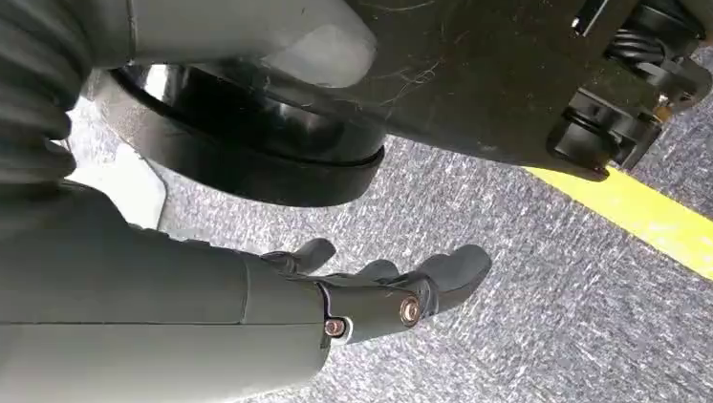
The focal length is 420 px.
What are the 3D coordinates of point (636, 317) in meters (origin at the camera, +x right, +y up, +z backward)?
(0.180, -0.075, -0.257)

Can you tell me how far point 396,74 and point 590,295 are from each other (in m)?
0.252

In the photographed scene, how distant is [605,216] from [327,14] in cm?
25.7

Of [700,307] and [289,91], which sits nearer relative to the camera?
[289,91]

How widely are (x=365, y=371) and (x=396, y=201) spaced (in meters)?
0.172

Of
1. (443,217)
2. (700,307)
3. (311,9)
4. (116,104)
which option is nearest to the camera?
(311,9)

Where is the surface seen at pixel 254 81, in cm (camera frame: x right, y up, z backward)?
(-2.2, 2.6, -9.0)

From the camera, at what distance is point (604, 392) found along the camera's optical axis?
270 millimetres

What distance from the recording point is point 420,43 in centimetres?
9.0

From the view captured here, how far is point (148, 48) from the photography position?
0.070 m

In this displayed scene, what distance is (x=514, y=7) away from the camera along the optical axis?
92mm

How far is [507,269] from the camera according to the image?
1.009ft

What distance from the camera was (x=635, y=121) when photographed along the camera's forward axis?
0.121 metres

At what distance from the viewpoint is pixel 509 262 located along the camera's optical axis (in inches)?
12.04

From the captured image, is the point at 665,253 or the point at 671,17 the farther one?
the point at 665,253

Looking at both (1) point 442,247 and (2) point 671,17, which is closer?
(2) point 671,17

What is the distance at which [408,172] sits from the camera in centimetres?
35.6

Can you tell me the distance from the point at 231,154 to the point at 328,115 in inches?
0.97

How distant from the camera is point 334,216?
414 millimetres

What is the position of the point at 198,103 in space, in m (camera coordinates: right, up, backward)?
(-0.037, 0.023, -0.097)

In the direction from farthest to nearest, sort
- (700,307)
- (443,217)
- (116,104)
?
(443,217), (700,307), (116,104)

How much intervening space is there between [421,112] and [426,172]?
0.249 m

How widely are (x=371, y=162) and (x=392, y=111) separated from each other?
0.084ft
